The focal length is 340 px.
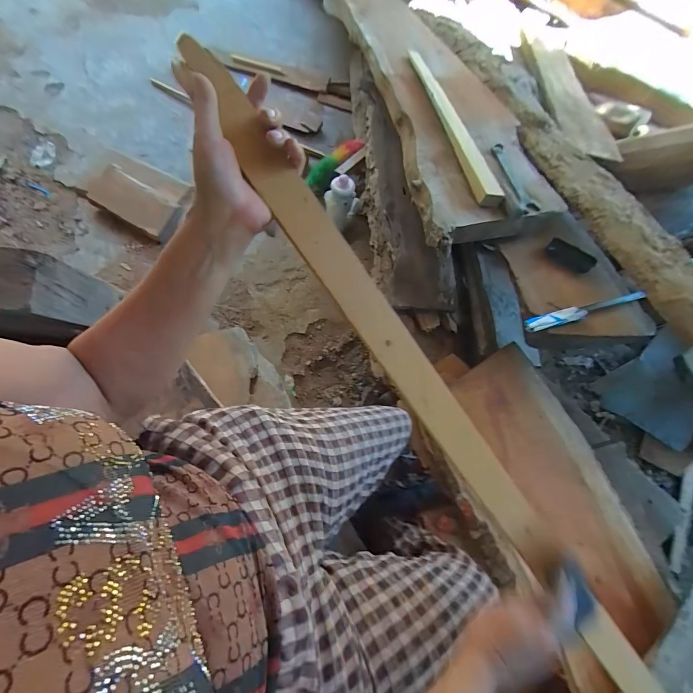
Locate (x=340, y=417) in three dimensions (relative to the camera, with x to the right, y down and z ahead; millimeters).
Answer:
(-10, 113, 548)

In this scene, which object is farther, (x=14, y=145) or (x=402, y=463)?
(x=14, y=145)

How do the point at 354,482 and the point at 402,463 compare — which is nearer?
the point at 354,482

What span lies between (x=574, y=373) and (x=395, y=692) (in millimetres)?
1178

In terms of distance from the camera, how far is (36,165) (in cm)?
145.0

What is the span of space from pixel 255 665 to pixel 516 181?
1.028 m

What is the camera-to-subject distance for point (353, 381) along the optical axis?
1168 millimetres

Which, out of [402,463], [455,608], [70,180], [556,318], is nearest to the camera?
[455,608]

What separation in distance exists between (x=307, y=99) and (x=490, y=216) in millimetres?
1469

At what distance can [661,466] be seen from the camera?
110.2cm

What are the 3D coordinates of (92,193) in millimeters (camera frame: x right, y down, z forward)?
(-999, -601, 1349)

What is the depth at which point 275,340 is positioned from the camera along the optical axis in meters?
1.204

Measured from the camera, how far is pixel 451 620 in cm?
42.5

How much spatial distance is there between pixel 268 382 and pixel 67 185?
1471 millimetres

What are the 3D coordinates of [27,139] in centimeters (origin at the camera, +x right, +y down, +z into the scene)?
(-140.3, -90.9, 151.1)

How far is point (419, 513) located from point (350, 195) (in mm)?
1042

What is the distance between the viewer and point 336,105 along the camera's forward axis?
1.676 metres

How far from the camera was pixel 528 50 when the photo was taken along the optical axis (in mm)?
1470

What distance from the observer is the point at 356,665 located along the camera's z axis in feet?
1.132

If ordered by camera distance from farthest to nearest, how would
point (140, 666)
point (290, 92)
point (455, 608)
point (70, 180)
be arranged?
point (290, 92) > point (70, 180) > point (455, 608) > point (140, 666)

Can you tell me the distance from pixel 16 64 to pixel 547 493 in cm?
277.7

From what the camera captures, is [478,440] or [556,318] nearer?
[478,440]

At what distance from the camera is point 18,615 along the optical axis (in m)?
0.134
